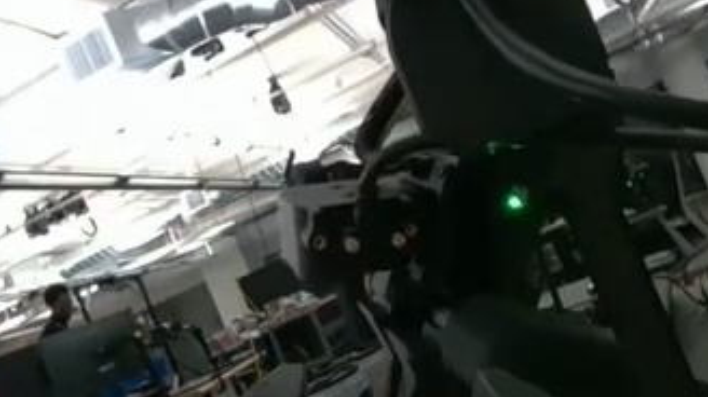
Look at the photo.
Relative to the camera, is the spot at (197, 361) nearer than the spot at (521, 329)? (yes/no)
No.

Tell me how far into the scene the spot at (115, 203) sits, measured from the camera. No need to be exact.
17 feet.

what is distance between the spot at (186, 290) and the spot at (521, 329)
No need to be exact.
17 feet.

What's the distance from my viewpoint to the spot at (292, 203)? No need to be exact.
1 foot.

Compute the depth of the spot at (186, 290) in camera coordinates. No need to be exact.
17 feet.

